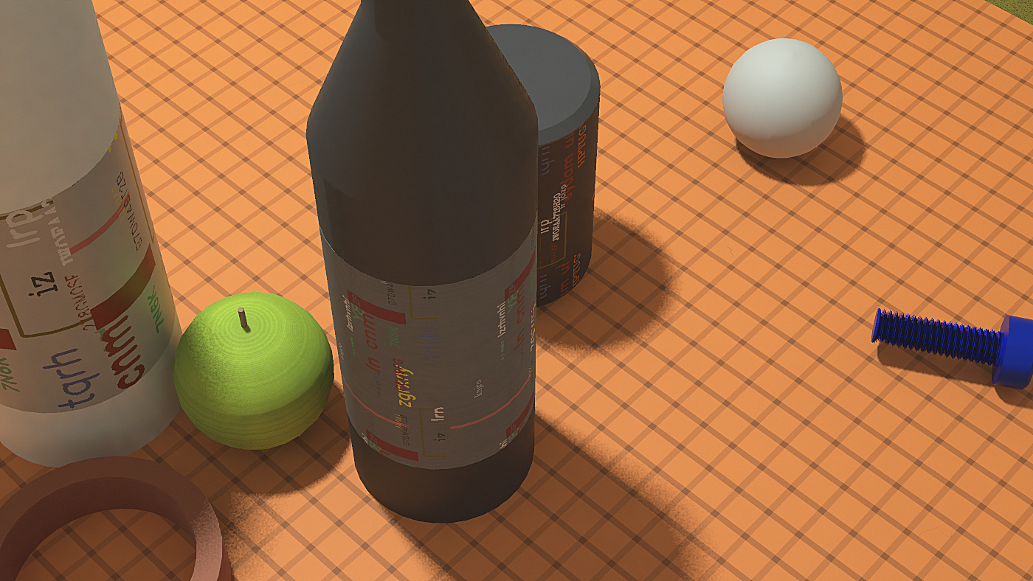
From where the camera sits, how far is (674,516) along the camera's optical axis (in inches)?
24.82

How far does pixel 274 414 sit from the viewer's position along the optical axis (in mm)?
615

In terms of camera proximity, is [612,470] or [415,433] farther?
[612,470]

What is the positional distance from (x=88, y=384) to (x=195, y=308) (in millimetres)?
100

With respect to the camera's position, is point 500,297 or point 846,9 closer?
point 500,297

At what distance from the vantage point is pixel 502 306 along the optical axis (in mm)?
537

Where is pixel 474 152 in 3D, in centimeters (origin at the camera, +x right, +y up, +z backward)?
(-1.3, 4.3, -48.1)

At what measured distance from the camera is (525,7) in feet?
2.73

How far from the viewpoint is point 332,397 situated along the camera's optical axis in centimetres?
66.8

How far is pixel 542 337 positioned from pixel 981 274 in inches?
8.04

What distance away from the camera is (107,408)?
623mm

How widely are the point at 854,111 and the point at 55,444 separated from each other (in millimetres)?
415

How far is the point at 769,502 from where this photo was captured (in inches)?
24.98

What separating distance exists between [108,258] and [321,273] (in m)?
0.15

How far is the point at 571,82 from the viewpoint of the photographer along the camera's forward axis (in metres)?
0.63

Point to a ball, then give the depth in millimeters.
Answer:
(782, 98), 717 millimeters

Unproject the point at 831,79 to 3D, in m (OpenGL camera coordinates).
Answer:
(0.147, 0.098, -0.725)
